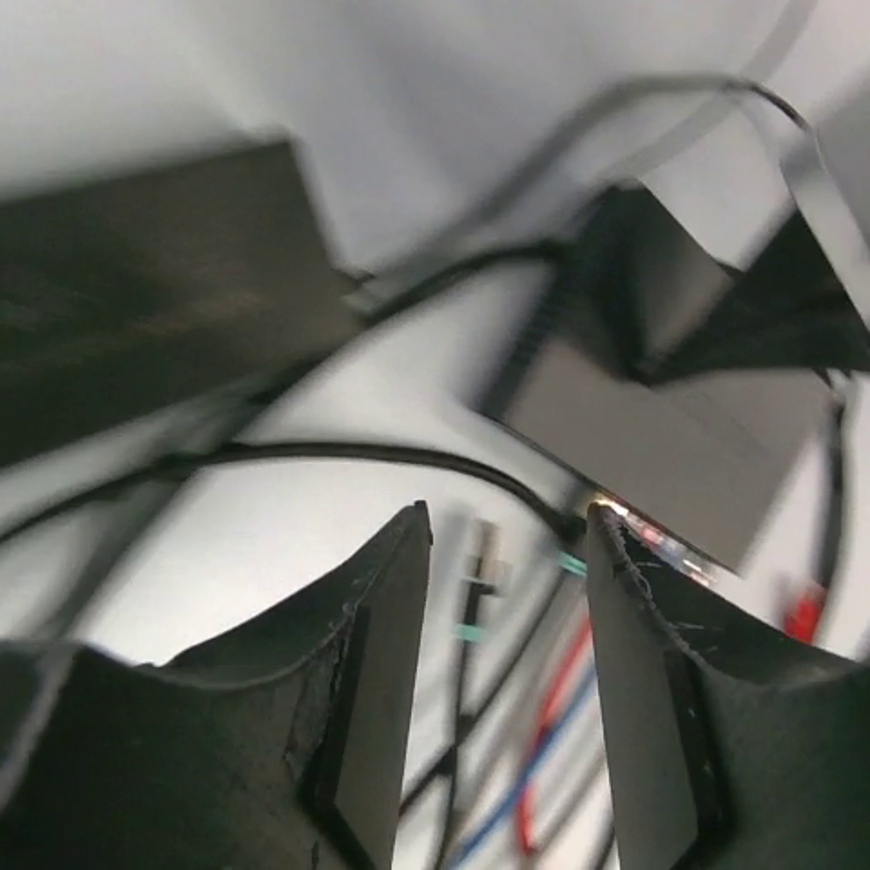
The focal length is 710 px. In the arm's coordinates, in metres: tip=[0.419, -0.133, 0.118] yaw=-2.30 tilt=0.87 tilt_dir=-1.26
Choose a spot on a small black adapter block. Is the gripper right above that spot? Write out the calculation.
Small black adapter block: pixel (107, 334)
Going straight down, the gripper lands at: (347, 451)
Offset right in the picture ≈ -0.069 m
Offset up in the picture ≈ 0.039 m
Picture right, in the arm's axes = (cos(yaw), sin(yaw)) = (cos(-2.30), sin(-2.30)) = (-0.666, -0.746)
Picture up, in the arm's axes = (-sin(yaw), cos(yaw)) = (0.746, -0.666)
Move = offset right · picture right + offset up · picture up = -0.069 · (-0.666, -0.746) + 0.039 · (0.746, -0.666) = (0.075, 0.026) m
New position = tip + move = (0.419, -0.133) + (0.075, 0.026) = (0.494, -0.107) m
Length of the move = √(0.075² + 0.026²) = 0.079 m
Lined up (within 0.02 m)? 0.079 ≥ 0.02, so no
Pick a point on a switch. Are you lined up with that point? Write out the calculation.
Switch: pixel (653, 435)
Going straight down, the gripper lands at: (347, 451)
Offset right in the picture ≈ 0.120 m
Offset up in the picture ≈ -0.003 m
Picture right, in the arm's axes = (cos(yaw), sin(yaw)) = (cos(-2.30), sin(-2.30)) = (-0.666, -0.746)
Picture up, in the arm's axes = (-sin(yaw), cos(yaw)) = (0.746, -0.666)
Move = offset right · picture right + offset up · picture up = 0.120 · (-0.666, -0.746) + (-0.003) · (0.746, -0.666) = (-0.082, -0.088) m
New position = tip + move = (0.419, -0.133) + (-0.082, -0.088) = (0.337, -0.221) m
Length of the move = √((-0.082)² + (-0.088)²) = 0.120 m
Lined up (within 0.02 m)? 0.120 ≥ 0.02, so no
